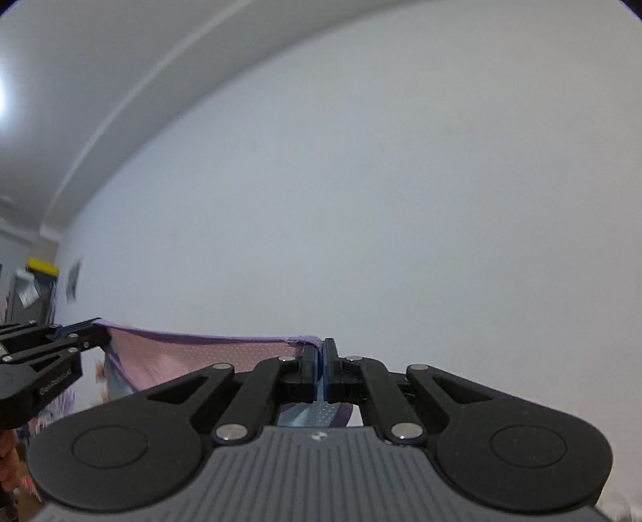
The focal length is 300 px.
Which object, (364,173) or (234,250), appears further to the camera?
(234,250)

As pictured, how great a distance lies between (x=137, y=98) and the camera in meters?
1.156

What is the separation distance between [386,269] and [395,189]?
0.615 ft

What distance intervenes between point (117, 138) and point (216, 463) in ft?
6.595

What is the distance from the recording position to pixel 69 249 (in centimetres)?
193.3

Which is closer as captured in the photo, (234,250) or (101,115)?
(234,250)

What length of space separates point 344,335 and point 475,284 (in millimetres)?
301

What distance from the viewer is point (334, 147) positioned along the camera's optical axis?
0.765 m

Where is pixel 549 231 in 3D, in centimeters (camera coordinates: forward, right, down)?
(47.3, 45.8, -8.5)

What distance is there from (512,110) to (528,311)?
48.1 centimetres

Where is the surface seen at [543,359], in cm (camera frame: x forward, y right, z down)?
(43.7, 42.0, 16.2)

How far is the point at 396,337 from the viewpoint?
0.594 metres

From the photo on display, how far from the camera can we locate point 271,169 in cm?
86.4

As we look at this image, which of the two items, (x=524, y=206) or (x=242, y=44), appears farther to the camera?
(x=242, y=44)

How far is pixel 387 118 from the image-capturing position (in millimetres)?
705

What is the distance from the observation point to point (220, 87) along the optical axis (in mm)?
1160

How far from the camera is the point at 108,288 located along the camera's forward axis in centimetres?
131.3
